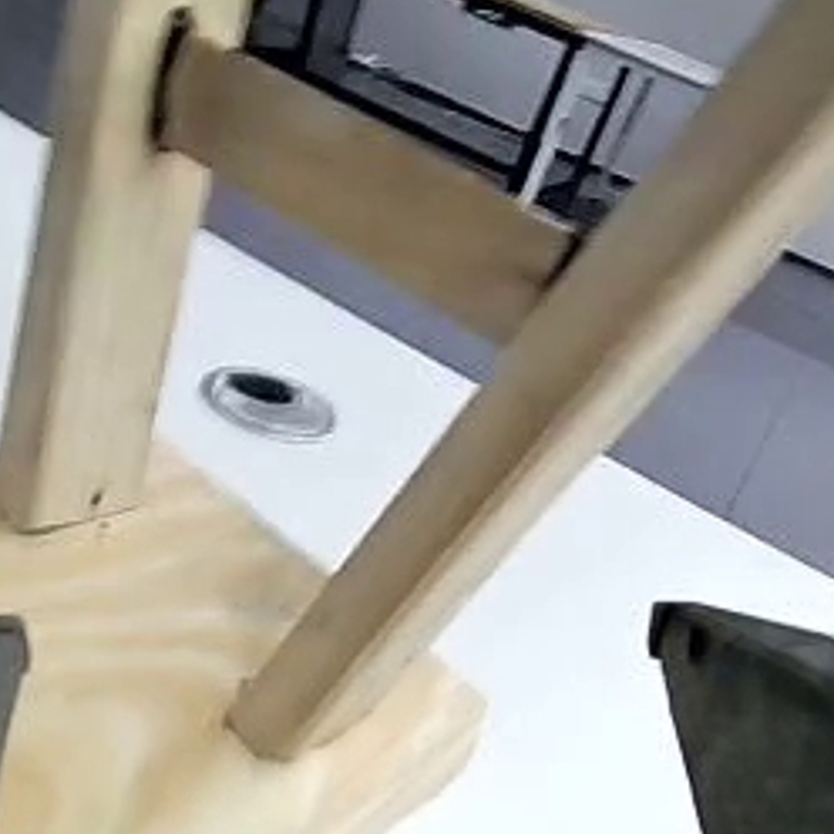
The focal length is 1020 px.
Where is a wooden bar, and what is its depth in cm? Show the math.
Position in the image: (704, 223)
Edge pixels: (677, 146), (786, 241)
Span in pixels = √((786 - 677)² + (241 - 146)²) = 145 px
Real span ≈ 2.3 cm
Depth = focal length × real span / span in pixels = 1020 × 2.3 / 145 = 16.2 cm
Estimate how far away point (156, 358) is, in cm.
25.6
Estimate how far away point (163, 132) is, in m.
0.217
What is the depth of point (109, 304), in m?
0.235
